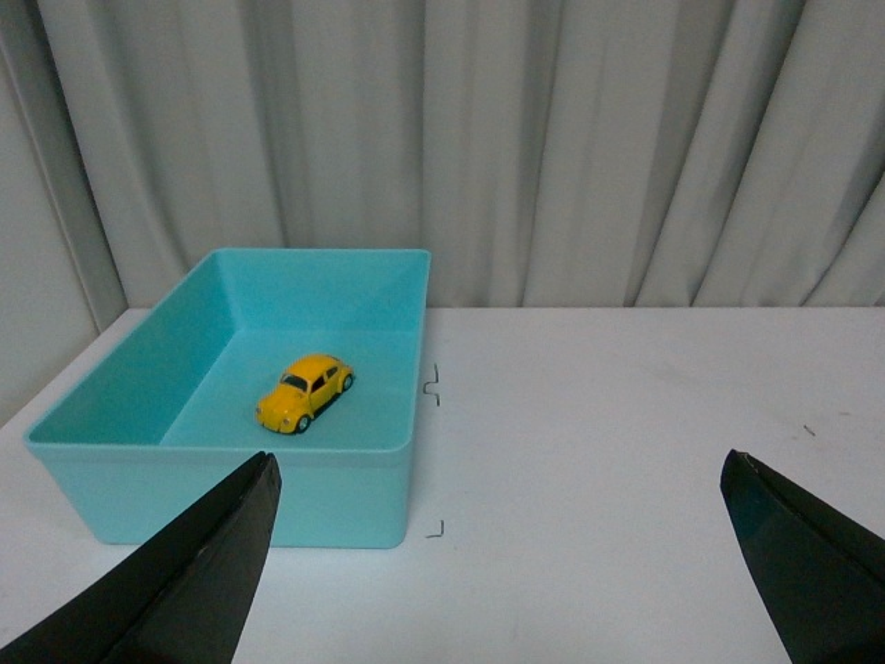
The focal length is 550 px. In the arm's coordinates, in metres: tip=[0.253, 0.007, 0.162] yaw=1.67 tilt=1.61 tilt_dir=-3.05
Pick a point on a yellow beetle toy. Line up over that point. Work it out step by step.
Yellow beetle toy: at (306, 394)
Where the gripper would land: below the picture
Error right in the picture ≈ -0.117 m
Error up in the picture ≈ 0.314 m
Picture right, in the arm's axes = (cos(yaw), sin(yaw)) = (cos(1.67), sin(1.67)) = (-0.099, 0.995)
Picture up, in the arm's axes = (-sin(yaw), cos(yaw)) = (-0.995, -0.099)
Move = error right × picture right + error up × picture up = -0.117 × (-0.099, 0.995) + 0.314 × (-0.995, -0.099) = (-0.301, -0.148) m
Goal = tip + move = (0.253, 0.007) + (-0.301, -0.148) = (-0.048, -0.141) m
Distance to move = √((-0.301)² + (-0.148)²) = 0.335 m
Already lined up (within 0.02 m)? 0.335 ≥ 0.02, so no
